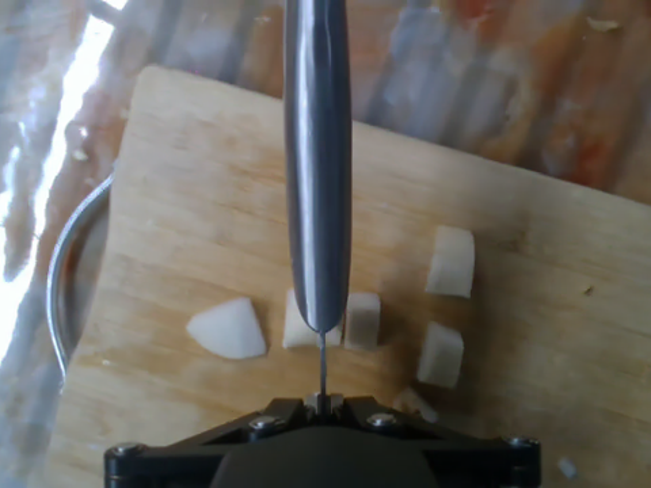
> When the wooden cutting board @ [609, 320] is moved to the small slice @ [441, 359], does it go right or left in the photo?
left
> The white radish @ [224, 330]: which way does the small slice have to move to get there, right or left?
left
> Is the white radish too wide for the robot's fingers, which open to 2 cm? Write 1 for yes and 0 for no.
1
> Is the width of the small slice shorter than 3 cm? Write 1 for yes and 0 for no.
1
